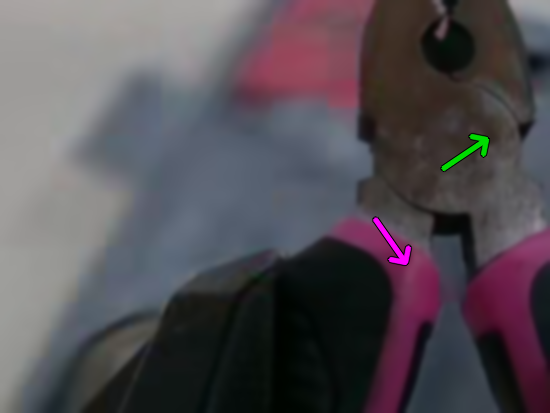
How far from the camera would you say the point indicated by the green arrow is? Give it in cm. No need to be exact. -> 10
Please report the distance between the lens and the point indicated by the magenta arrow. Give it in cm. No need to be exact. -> 9
